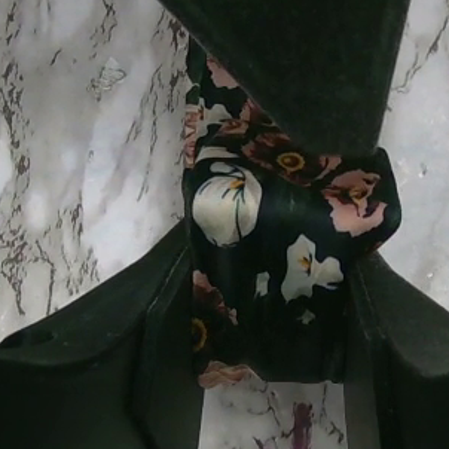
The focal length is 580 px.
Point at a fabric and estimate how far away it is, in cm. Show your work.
Location: (283, 217)
Edges: (186, 215), (398, 204)
Size in pixels = √((398 - 186)² + (215 - 204)²) = 212 px
Real size ≈ 3.9 cm
Distance from the camera = focal length × real size / size in pixels = 580 × 3.9 / 212 = 10.7 cm
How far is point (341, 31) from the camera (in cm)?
8.1
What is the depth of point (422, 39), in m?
0.159
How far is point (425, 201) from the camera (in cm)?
15.7
